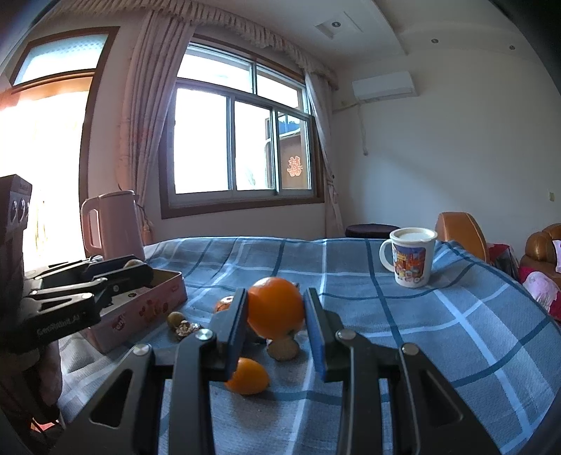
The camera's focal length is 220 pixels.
Q1. How do pixel column 386, row 190 and pixel column 368, row 371 compare, which is closer to the camera?
(A) pixel column 368, row 371
(B) pixel column 386, row 190
A1. (A) pixel column 368, row 371

Q2. From the camera's point of view, which is nearer: pixel column 333, row 169 or pixel column 252, row 308?
(A) pixel column 252, row 308
(B) pixel column 333, row 169
A2. (A) pixel column 252, row 308

Q3. Of pixel column 399, row 141 and pixel column 281, row 281, which sits deeper in the scene?
(A) pixel column 399, row 141
(B) pixel column 281, row 281
A3. (A) pixel column 399, row 141

Q4. Camera distance of pixel column 318, row 399?
(A) 14.0 cm
(B) 20.3 cm
(C) 9.7 cm
A4. (A) 14.0 cm

Q5. Tell me how far it is between pixel column 333, row 169 and pixel column 368, row 371.
(A) 458.7 cm
(B) 266.3 cm
(C) 154.5 cm
A5. (B) 266.3 cm

